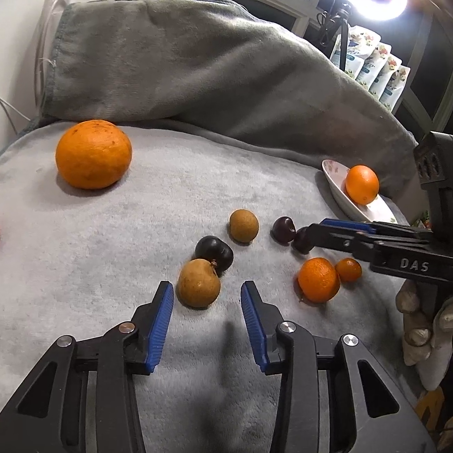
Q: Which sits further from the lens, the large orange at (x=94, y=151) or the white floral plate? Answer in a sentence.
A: That's the white floral plate.
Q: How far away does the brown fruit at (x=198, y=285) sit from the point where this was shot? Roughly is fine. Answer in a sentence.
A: Its depth is about 120 mm.
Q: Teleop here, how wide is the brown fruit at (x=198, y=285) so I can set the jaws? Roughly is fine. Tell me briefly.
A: Around 26 mm, I'd say.
